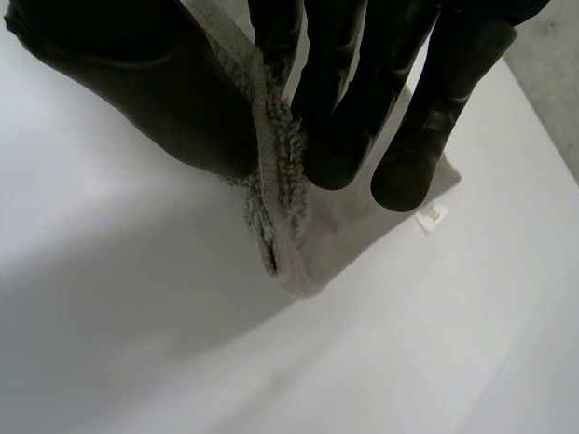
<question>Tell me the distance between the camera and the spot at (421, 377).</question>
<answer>29.2 centimetres</answer>
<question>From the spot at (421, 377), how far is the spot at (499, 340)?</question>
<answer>11.9 centimetres</answer>
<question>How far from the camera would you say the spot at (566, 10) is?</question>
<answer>56.2 centimetres</answer>
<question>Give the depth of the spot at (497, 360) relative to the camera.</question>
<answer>34.6 centimetres</answer>
